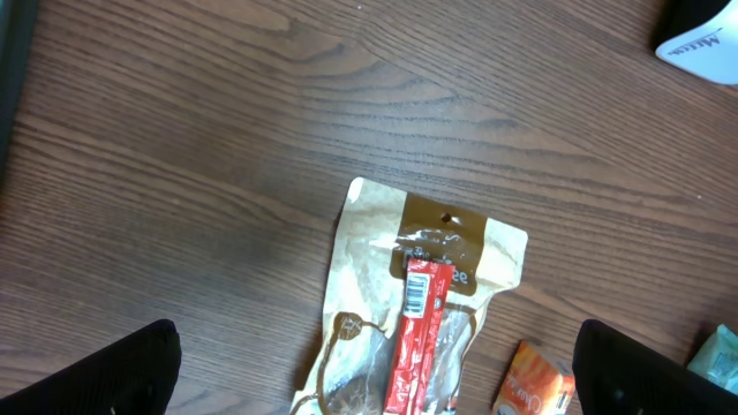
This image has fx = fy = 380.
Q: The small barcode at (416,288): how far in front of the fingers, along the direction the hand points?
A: roughly 14.1 centimeters
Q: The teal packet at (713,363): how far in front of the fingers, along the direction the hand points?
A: roughly 17.9 centimeters
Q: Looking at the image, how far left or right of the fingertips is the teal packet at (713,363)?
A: 32.2 centimeters right
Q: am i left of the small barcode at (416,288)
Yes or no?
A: yes
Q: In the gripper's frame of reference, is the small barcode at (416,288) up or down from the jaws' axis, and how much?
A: 9.5 centimeters down
